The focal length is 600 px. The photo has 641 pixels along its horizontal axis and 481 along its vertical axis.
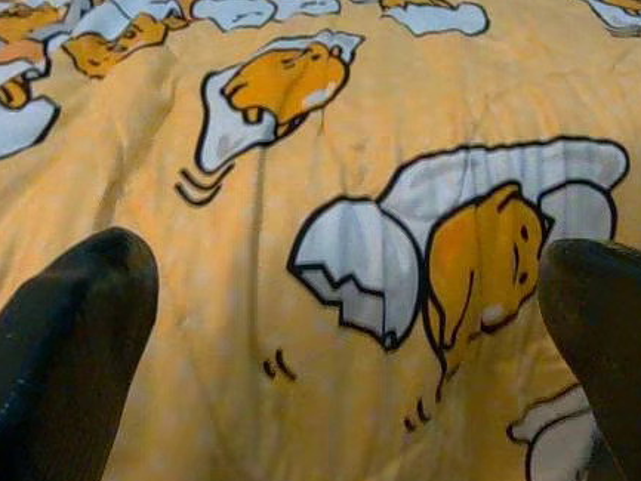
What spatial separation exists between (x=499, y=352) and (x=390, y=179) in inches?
6.46

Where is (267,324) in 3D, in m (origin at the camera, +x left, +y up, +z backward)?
(0.032, -0.051, -0.366)

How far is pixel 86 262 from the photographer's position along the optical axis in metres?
0.083

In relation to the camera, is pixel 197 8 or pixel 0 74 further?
pixel 197 8

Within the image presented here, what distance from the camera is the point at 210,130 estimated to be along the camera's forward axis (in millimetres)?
433

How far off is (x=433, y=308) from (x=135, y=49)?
0.368 meters

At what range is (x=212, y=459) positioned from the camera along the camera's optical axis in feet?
1.150

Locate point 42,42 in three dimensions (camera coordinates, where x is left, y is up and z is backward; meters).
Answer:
(0.288, 0.205, -0.603)

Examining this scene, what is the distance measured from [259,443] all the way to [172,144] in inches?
8.08

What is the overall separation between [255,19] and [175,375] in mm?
459

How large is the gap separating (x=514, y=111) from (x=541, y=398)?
9.48 inches

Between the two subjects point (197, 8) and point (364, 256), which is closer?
point (364, 256)

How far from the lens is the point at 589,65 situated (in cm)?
56.4

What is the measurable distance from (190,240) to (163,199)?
0.035 m

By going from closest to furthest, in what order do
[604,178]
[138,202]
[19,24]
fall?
[138,202] < [604,178] < [19,24]

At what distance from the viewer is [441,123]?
470 mm

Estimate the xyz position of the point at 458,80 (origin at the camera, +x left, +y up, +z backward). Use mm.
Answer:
(-120, 140, -522)

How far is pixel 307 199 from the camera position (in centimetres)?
39.9

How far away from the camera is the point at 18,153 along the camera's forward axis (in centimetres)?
38.5

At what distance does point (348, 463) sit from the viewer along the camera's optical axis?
1.385 feet

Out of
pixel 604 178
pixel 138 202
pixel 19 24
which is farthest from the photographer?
pixel 19 24

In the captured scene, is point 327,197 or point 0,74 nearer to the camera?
point 327,197

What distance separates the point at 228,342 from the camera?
0.350m
